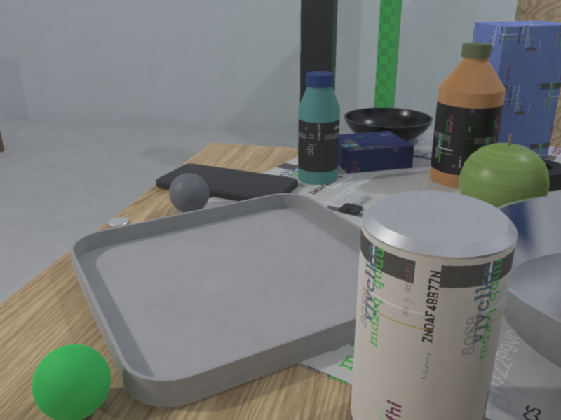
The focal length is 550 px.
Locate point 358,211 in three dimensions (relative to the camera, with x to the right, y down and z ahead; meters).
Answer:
(0.078, 0.002, 0.550)

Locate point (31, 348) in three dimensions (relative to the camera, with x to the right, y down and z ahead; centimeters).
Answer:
(-16.1, 8.9, 35.6)

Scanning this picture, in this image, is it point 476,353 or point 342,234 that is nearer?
point 476,353

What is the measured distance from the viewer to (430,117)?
78.7 cm

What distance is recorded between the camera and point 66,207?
7.254 feet

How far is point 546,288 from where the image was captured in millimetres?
409

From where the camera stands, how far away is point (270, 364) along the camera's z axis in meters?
0.327

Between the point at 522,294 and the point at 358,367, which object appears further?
the point at 522,294

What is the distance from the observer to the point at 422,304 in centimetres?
22.4

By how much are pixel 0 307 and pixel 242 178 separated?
29.5 cm

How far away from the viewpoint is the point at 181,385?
301 mm

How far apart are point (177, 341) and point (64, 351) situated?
0.080 meters

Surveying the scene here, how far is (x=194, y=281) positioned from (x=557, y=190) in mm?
418

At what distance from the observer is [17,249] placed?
1.872m

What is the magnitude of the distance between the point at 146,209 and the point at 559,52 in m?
0.519

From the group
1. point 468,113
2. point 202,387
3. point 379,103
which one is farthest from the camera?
point 379,103

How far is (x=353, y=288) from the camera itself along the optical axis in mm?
412

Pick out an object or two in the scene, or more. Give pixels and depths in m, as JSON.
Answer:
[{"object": "phone", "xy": [233, 182], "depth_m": 0.612}, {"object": "tray", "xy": [220, 293], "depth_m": 0.407}, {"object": "ball", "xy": [71, 382], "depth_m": 0.279}, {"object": "bottle", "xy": [318, 131], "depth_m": 0.602}]
